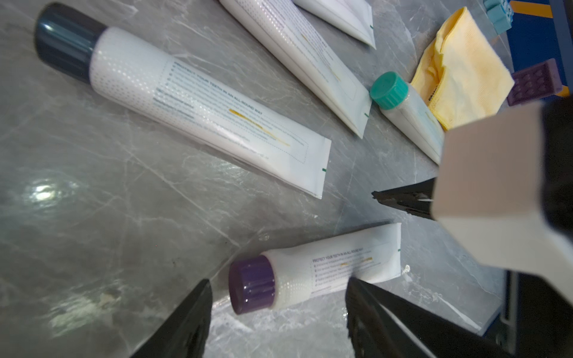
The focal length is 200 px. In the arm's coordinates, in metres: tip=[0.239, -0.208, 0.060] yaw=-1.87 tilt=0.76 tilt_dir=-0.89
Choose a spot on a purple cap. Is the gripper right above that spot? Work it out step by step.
Purple cap: at (253, 285)
Going straight down, the gripper lands at: (260, 273)
Gap right in the picture ≈ -0.005 m
Gap up in the picture ≈ -0.006 m
Picture right, in the arm's axes = (cos(yaw), sin(yaw)) = (cos(-1.87), sin(-1.87)) = (-0.295, -0.956)
Picture up, in the arm's axes = (-sin(yaw), cos(yaw)) = (0.956, -0.295)
Move = gap right × picture right + gap up × picture up = -0.005 × (-0.295, -0.956) + (-0.006) × (0.956, -0.295) = (-0.004, 0.007) m
Target = tip + move = (0.239, -0.208) + (-0.004, 0.007) = (0.235, -0.201) m
Distance to move = √((-0.004)² + 0.007²) = 0.008 m
Lined up (within 0.02 m)? 0.008 < 0.02, so yes
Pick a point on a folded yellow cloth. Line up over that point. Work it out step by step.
Folded yellow cloth: at (458, 70)
Going straight down, the gripper lands at: (260, 273)
Gap right in the picture ≈ 0.289 m
Gap up in the picture ≈ 0.207 m
Picture right, in the arm's axes = (cos(yaw), sin(yaw)) = (cos(-1.87), sin(-1.87)) = (-0.295, -0.956)
Picture up, in the arm's axes = (-sin(yaw), cos(yaw)) = (0.956, -0.295)
Move = gap right × picture right + gap up × picture up = 0.289 × (-0.295, -0.956) + 0.207 × (0.956, -0.295) = (0.113, -0.337) m
Target = tip + move = (0.239, -0.208) + (0.113, -0.337) = (0.352, -0.545) m
Distance to move = √(0.113² + (-0.337)²) = 0.355 m
Already lined up (within 0.02 m)? 0.355 ≥ 0.02, so no
